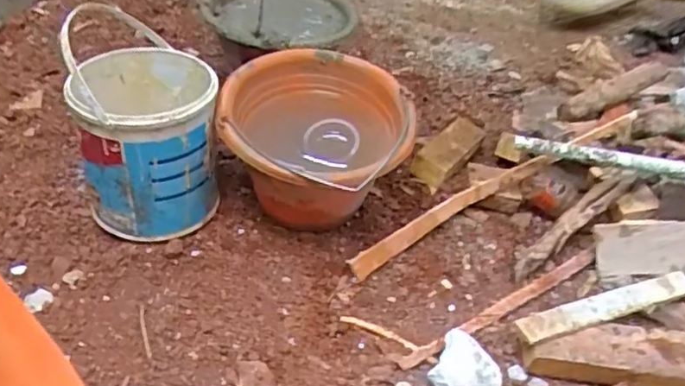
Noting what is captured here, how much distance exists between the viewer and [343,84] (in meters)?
0.929

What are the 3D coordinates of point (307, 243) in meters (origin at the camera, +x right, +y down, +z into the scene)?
(-0.051, 0.072, 0.870)

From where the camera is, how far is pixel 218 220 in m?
0.883

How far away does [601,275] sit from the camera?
0.865 metres

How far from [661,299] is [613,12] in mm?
1092

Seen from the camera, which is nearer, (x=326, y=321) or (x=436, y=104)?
(x=326, y=321)

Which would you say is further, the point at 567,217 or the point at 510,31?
the point at 510,31

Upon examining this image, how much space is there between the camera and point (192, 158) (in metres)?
0.788

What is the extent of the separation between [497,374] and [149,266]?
0.462 meters

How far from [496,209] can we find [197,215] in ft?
1.472

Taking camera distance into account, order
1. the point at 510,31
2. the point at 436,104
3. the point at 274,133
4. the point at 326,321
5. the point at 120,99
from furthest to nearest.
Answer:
the point at 510,31, the point at 436,104, the point at 274,133, the point at 120,99, the point at 326,321

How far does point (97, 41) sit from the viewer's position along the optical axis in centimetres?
133.3

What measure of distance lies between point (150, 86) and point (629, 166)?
0.686 m

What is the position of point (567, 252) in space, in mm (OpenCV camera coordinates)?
(317, 86, 899)

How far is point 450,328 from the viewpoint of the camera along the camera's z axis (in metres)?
0.771

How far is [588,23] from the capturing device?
167.4cm

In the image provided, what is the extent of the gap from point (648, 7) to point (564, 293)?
1.131m

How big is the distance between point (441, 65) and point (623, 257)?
0.653 m

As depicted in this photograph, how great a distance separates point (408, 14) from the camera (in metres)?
1.509

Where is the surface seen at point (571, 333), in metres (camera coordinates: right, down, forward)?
(0.260, 0.162, 0.720)

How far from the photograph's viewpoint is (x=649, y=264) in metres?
0.855

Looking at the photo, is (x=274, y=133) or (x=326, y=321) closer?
(x=326, y=321)

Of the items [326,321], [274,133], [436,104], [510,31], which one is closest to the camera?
[326,321]
